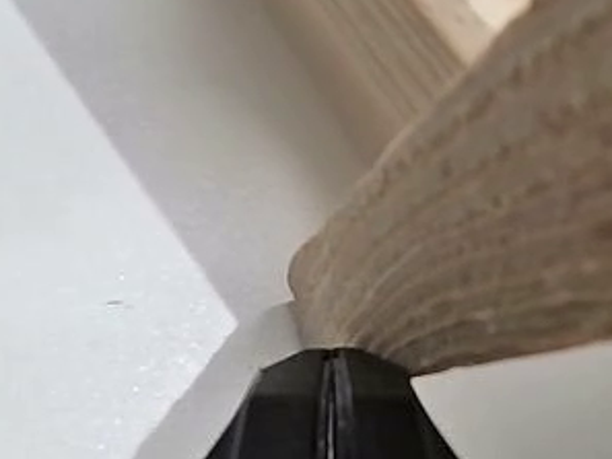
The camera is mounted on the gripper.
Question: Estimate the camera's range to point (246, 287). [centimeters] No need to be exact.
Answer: 12 centimeters

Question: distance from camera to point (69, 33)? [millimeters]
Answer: 137 millimeters

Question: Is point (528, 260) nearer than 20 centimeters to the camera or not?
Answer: yes

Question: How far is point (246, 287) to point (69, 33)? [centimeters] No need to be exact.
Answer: 6 centimeters

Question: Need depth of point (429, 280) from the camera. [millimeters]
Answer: 77 millimeters

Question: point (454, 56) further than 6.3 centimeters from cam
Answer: yes

